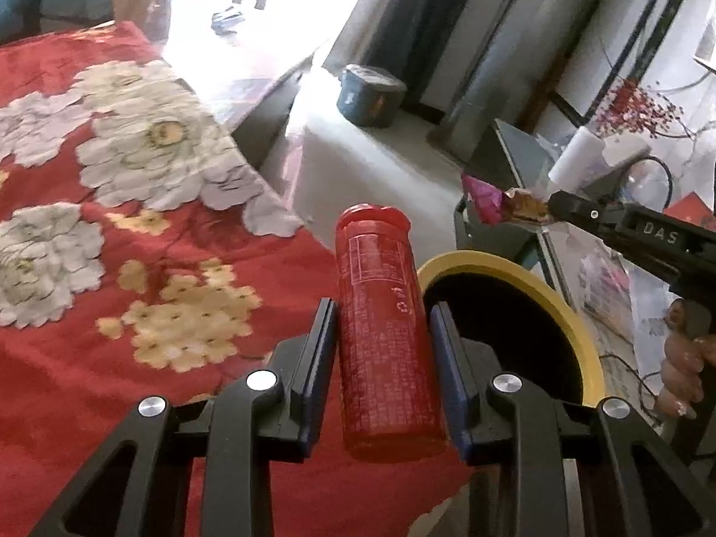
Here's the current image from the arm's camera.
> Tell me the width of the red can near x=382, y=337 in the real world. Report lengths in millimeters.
My estimate is 27 mm.
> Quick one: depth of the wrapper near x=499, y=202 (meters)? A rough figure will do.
0.21 m or so.
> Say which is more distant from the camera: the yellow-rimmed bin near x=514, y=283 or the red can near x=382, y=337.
The yellow-rimmed bin is the more distant one.
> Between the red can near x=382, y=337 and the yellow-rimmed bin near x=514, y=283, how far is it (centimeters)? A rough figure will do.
Close to 40 cm.
